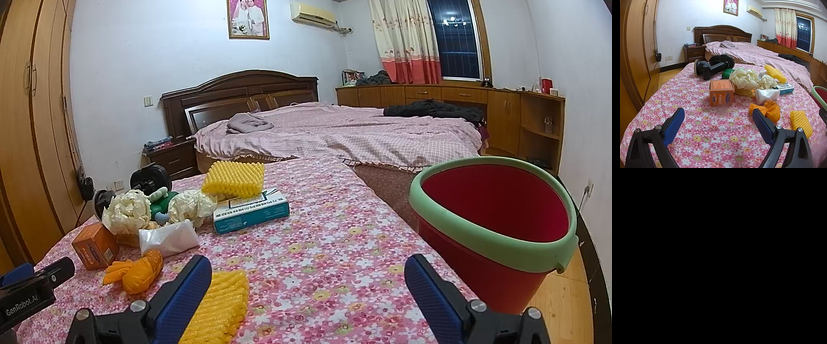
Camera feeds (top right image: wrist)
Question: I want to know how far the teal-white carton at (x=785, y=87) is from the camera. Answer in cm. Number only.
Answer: 23.8

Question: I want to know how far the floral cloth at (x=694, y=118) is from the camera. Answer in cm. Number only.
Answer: 15.5

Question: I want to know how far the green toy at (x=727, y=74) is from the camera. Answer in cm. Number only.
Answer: 29.2

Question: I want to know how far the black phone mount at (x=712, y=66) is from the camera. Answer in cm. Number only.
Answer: 29.9

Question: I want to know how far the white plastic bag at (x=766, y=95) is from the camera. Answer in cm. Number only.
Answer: 19.2

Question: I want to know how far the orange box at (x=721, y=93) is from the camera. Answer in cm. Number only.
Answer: 17.3

